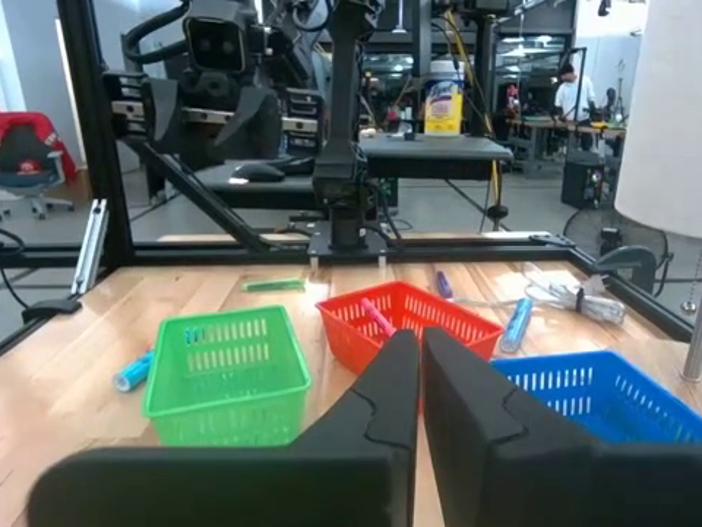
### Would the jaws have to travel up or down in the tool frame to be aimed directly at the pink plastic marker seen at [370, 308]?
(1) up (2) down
(2) down

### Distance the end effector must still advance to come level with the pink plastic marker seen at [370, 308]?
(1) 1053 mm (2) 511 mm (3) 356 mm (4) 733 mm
(3) 356 mm

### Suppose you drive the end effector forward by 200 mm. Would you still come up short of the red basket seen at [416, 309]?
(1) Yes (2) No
(1) Yes

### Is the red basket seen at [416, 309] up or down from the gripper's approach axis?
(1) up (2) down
(2) down

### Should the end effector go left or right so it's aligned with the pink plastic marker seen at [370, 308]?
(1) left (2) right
(1) left

